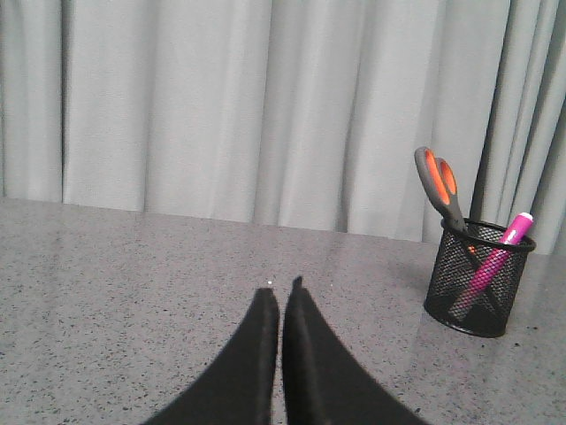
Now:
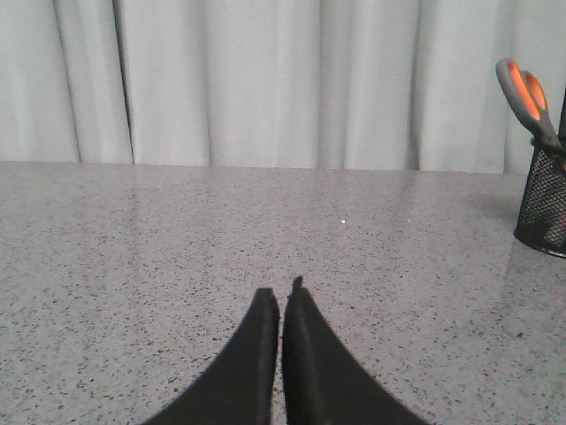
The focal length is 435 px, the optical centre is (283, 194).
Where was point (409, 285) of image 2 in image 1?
hidden
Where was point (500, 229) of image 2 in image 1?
[413, 300]
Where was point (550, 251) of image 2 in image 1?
[453, 325]
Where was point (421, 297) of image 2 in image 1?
hidden
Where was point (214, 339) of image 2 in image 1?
[124, 409]
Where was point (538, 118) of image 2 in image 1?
[447, 202]
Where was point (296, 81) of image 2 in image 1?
[238, 139]
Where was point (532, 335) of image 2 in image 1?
[428, 410]
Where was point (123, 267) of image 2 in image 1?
[36, 323]
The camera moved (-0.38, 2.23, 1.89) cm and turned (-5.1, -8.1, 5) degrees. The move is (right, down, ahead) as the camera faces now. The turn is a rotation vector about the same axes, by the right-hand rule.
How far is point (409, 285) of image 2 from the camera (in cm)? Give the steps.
Same point in image 1: hidden, so can't triangulate
Estimated depth: about 33.7 cm
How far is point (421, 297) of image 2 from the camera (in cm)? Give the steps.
Same point in image 1: hidden, so can't triangulate
Estimated depth: about 32.1 cm
